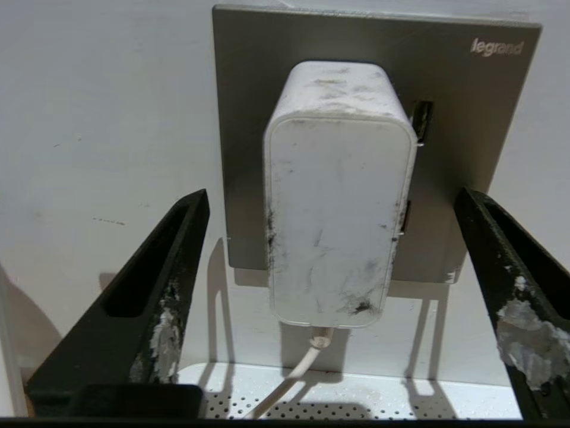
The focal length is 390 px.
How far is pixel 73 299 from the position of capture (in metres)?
0.18

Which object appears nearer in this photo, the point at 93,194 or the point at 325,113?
the point at 325,113

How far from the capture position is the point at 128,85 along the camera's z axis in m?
0.13

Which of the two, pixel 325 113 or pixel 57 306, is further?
pixel 57 306

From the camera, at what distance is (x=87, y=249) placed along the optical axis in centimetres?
16.7

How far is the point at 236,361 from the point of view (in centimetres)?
20.2

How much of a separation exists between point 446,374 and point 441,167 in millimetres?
123

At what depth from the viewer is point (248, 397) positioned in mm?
194

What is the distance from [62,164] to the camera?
0.15 meters

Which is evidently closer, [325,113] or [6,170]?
[325,113]

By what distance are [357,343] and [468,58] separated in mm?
136

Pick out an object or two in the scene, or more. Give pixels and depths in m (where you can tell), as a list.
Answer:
- thin white cord (300, 368)
- wall socket (471, 119): 0.117 m

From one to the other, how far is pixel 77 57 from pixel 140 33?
24 millimetres

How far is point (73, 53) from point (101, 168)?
4.0 cm

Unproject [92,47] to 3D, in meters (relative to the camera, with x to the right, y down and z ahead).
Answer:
(-0.062, -0.054, 0.127)

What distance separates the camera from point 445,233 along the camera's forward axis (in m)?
0.14

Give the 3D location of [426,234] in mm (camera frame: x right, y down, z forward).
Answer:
(52, 8, 140)

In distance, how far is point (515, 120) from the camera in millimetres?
125
